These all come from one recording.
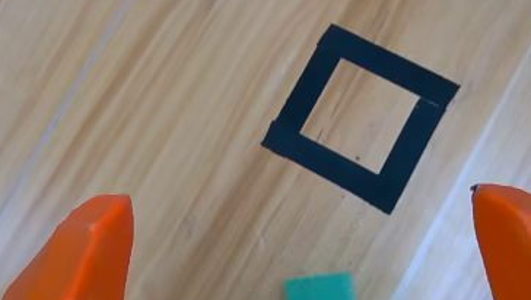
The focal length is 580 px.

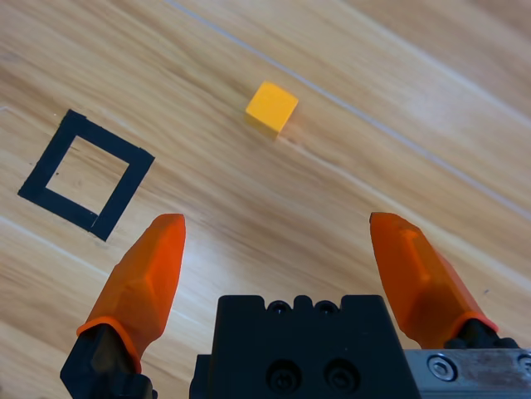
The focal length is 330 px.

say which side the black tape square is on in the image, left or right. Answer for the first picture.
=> Right.
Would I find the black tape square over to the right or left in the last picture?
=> Left.
